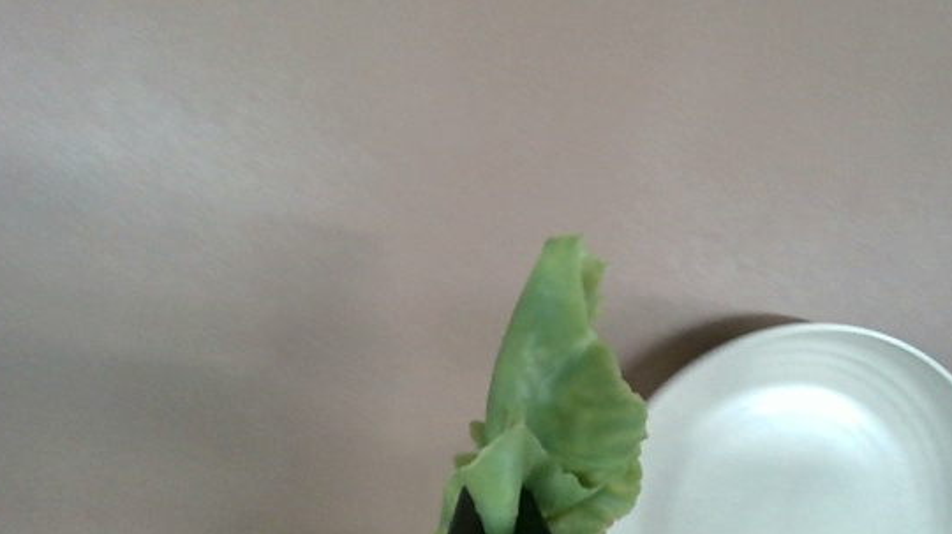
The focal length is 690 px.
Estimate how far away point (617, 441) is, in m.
0.140
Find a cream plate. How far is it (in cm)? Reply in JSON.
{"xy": [820, 466], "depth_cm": 30.9}
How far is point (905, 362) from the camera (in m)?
0.301
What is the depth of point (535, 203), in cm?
29.0
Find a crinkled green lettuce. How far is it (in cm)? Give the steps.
Location: (563, 430)
Opposite edges: (474, 452), (627, 510)
Size in pixels = sqrt((627 - 474)**2 + (510 - 452)**2) = 164 px
Real size ~ 3.5 cm
Distance from the camera = focal length * real size / size in pixels = 690 * 3.5 / 164 = 14.7 cm
